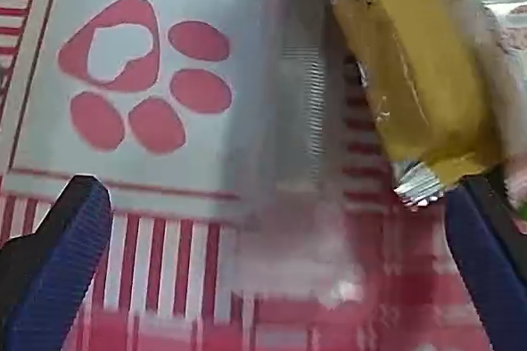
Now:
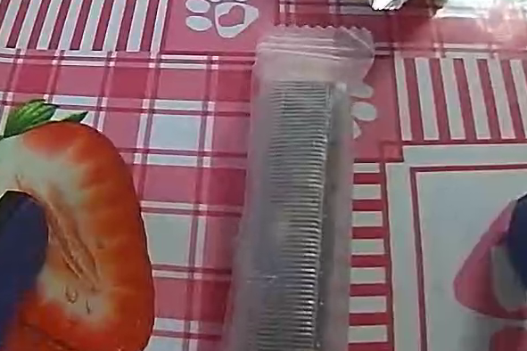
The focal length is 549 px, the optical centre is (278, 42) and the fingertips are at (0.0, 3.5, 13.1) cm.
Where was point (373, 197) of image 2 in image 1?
out of view
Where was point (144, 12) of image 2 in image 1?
[229, 268]
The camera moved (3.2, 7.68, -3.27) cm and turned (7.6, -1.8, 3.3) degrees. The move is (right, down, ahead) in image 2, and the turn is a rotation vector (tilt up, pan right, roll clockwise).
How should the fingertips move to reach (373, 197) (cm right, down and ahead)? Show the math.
In image 1: out of view, so can't triangulate
Depth ≈ 11.6 cm
Right of the camera ≈ 2.1 cm
Down from the camera ≈ 3.4 cm
From the fingertips = (right, down, depth) - fingertips = (2.1, 3.4, 11.6) - (0.0, 3.5, 13.1) = (2.1, -0.1, -1.5) cm
Is that point where the fingertips would close? maybe
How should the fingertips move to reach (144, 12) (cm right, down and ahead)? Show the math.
In image 1: (229, 268)
Lens distortion: large, but it has little effect on this depth
Corrected for the turn = (229, 268) rotated by (-7.6, 1.8, -3.3) degrees = (260, 360)
Parallax in y = 360 - 12 = 348 px
Pixels from centre = 360 - 42 = 318 px
Depth = (focal length · move down - pixels from centre · move ahead) / parallax = (549 · 7.68 - 318 · (-3.27)) / 348 = (4216.32 - (-1039.86)) / 348 = 5256.18 / 348 = 15.1 cm
Right of the camera = (x - centre x) · depth / focal length = (144 - 278) · 15.1 / 549 = -3.7 cm
Down from the camera = (y - centre y) · depth / focal length = (12 - 42) · 15.1 / 549 = -0.8 cm
From the fingertips = (right, down, depth) - fingertips = (-3.7, -0.8, 15.1) - (0.0, 3.5, 13.1) = (-3.7, -4.3, 2.0) cm
Is that point where the fingertips would close? no
